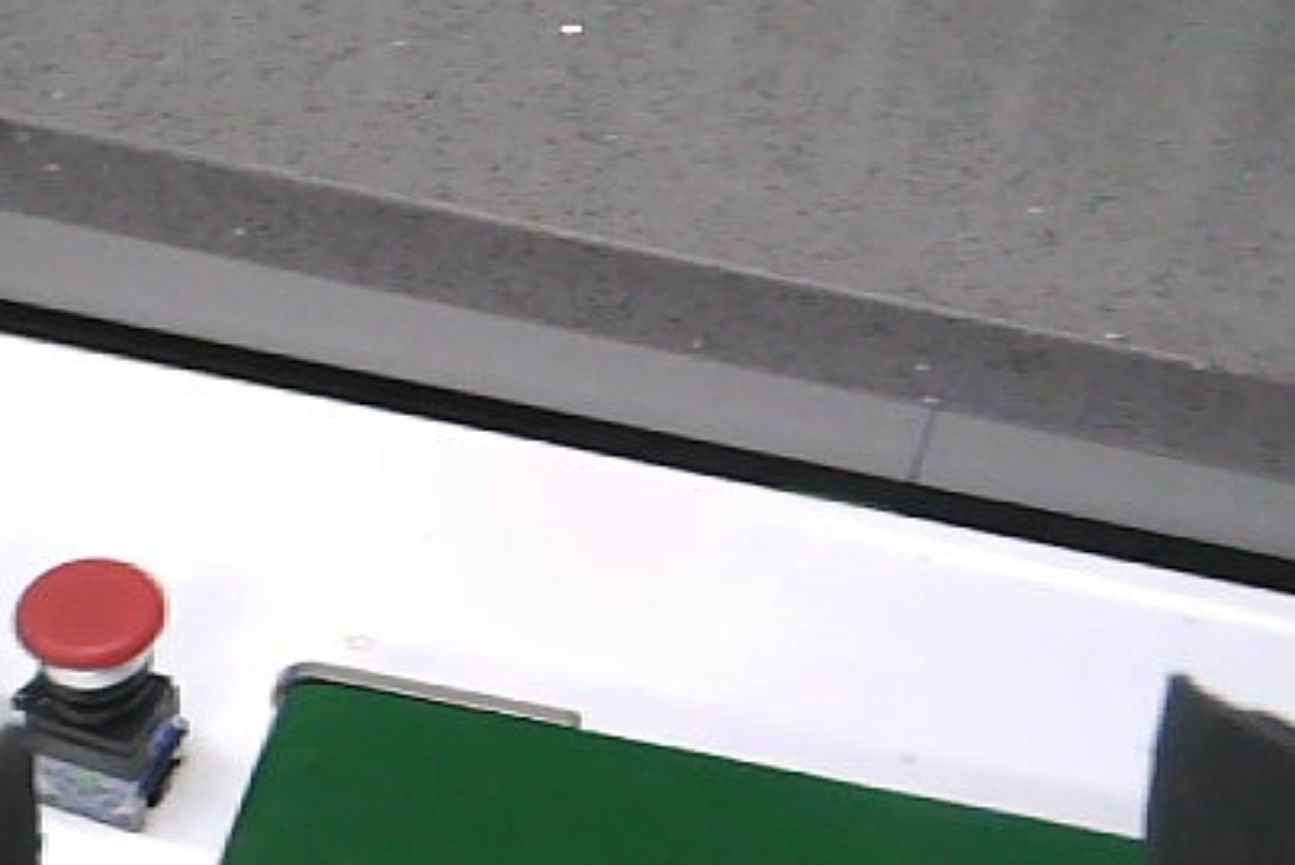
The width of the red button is 38 mm.
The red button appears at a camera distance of 418 mm.
